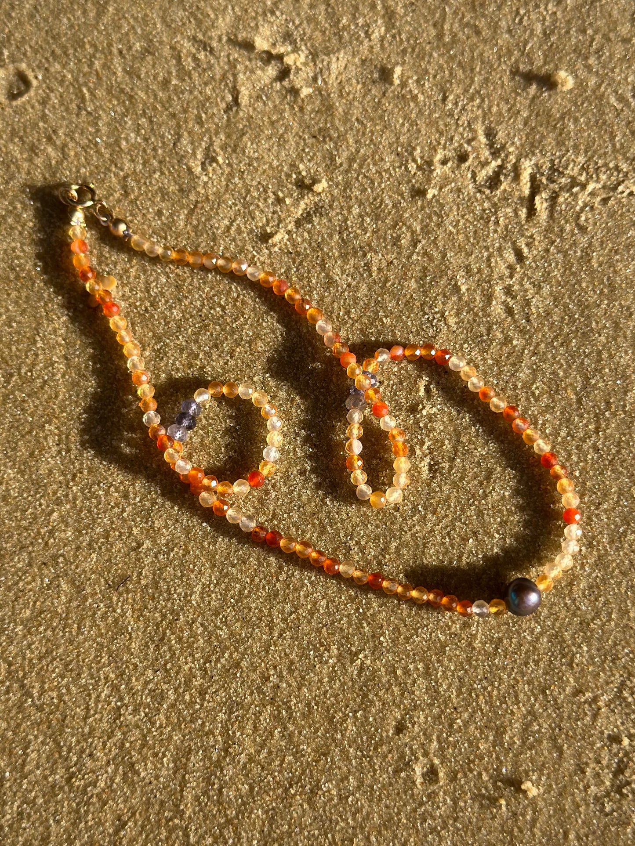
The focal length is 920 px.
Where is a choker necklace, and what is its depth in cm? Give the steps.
Pixel: (356, 413)
Edges: (59, 197), (550, 582)
Size in the image = √((550 - 59)² + (582 - 197)²) = 624 px
Real size ≈ 13.0 cm
Distance = focal length × real size / size in the image = 920 × 13.0 / 624 = 19.2 cm
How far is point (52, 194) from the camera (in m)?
0.196
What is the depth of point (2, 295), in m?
0.196
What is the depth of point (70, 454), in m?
0.192
